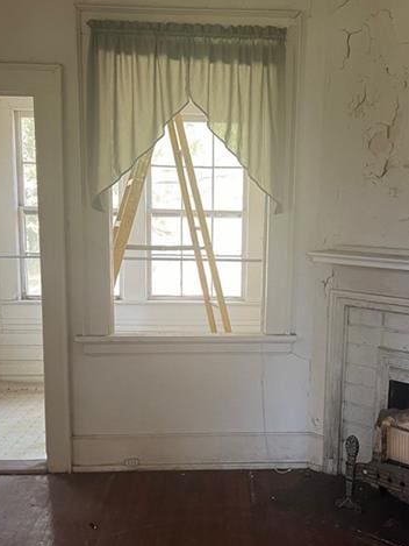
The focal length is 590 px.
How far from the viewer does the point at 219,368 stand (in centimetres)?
333

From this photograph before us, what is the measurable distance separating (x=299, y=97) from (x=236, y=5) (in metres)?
0.56

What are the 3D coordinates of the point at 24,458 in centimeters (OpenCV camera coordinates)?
(-108, 112, 360)

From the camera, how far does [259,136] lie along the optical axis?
10.3 ft

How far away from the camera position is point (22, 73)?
122 inches

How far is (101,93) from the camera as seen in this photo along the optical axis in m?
3.12

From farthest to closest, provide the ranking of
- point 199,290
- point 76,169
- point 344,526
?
point 199,290 → point 76,169 → point 344,526

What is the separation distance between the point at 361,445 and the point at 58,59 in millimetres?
2589

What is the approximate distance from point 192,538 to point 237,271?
187 cm

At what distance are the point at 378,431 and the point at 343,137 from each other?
1520 millimetres

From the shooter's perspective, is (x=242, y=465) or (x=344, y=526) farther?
(x=242, y=465)

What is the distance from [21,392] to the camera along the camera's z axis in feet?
16.0

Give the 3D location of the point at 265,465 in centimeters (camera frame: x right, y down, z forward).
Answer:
(36, 112, 334)

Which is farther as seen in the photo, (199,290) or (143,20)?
(199,290)

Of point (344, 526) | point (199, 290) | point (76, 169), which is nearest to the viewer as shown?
point (344, 526)

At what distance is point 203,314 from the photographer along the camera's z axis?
4.22m

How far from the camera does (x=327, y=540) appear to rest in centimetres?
261

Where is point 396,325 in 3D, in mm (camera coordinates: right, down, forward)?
(993, 271, 2956)

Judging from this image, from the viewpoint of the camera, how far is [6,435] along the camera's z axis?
13.0 feet

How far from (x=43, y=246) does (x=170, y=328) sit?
137 centimetres

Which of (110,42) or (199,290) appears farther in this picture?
(199,290)

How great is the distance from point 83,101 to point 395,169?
163cm

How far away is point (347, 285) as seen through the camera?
3.09 m
